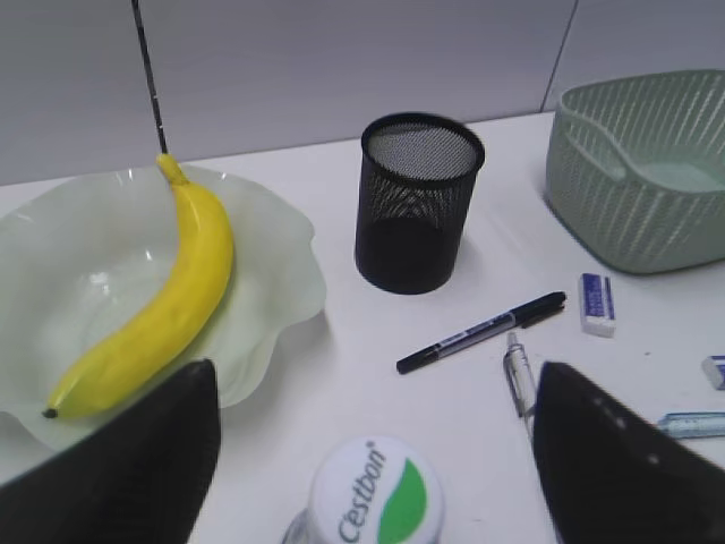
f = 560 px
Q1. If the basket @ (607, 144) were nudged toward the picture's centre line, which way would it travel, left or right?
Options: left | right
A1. left

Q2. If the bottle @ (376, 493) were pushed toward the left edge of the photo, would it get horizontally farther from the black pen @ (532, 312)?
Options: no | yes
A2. yes

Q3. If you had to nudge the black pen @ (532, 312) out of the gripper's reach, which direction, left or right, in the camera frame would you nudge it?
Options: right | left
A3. right

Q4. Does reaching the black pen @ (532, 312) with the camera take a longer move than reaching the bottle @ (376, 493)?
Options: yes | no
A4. yes

